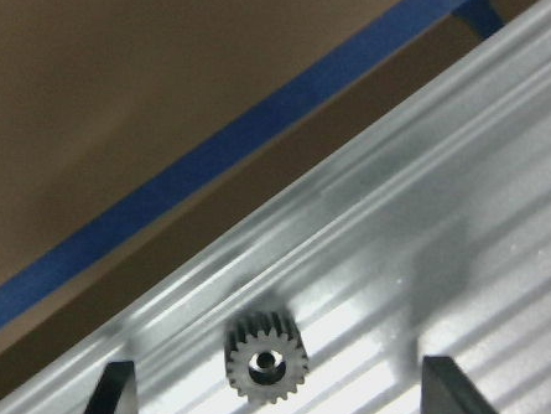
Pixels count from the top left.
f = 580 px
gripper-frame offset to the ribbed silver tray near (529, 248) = Right 6.7 centimetres, up 3.8 centimetres, back 0.1 centimetres
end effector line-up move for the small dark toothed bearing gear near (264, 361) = Left 0.4 centimetres, up 0.8 centimetres
